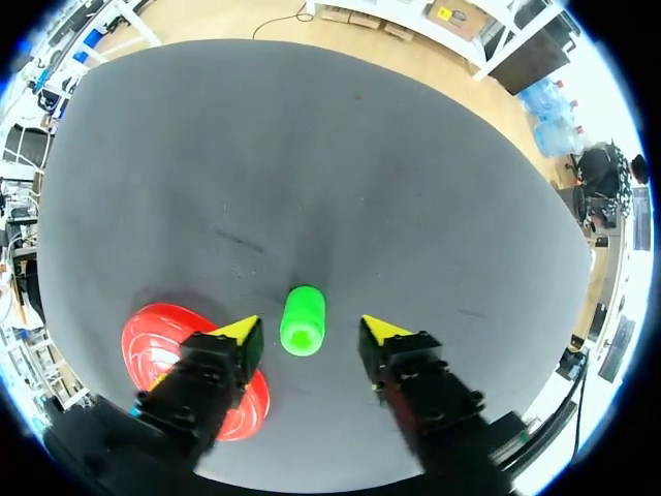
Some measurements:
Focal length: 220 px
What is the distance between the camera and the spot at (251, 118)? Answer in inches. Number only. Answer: 5.8
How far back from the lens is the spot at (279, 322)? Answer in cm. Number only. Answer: 15.9
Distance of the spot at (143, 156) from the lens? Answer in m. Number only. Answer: 0.149
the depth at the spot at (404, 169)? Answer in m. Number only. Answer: 0.150
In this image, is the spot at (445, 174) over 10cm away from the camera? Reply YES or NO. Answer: YES
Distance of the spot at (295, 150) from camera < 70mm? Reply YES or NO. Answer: NO
